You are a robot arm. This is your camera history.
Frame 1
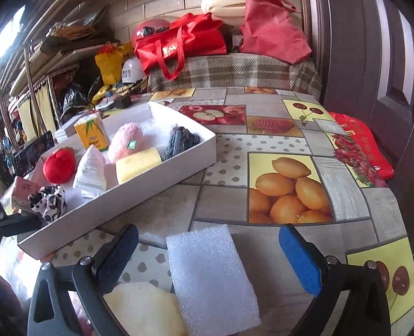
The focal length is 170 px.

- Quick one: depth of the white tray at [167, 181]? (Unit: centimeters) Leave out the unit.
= 19.0
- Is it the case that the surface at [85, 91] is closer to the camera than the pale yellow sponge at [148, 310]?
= Nope
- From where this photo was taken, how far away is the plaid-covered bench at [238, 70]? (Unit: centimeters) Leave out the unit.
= 56.9
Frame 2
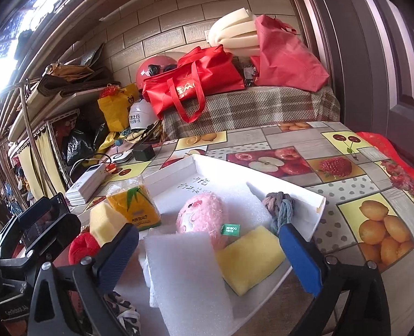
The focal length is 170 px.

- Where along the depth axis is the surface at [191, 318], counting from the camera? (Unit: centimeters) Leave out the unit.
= 8.0
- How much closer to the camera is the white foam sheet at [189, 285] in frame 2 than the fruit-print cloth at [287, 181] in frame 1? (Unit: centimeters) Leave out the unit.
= 9.0
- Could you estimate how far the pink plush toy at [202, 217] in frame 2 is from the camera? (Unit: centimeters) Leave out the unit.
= 15.6
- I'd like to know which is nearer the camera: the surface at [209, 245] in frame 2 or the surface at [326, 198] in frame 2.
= surface at [209, 245] in frame 2
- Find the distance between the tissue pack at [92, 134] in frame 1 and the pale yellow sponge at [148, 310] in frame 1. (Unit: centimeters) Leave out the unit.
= 28.6
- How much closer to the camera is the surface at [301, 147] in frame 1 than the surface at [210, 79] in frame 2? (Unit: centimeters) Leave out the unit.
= 31.0
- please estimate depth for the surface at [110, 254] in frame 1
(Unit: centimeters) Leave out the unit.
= 6.9
